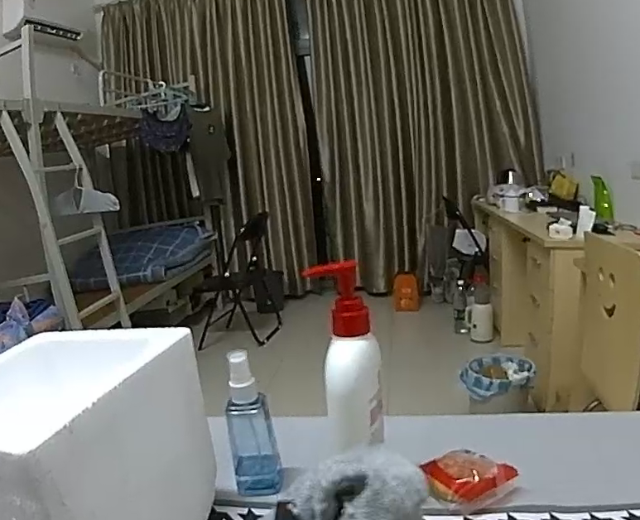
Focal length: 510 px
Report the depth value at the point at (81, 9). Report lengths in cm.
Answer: 366.6
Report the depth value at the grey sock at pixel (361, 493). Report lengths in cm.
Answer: 10.0
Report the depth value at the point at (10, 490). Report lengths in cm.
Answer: 21.5
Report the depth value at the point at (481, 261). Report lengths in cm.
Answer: 309.0
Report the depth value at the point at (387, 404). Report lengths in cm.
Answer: 213.2
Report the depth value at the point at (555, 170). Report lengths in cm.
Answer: 299.8
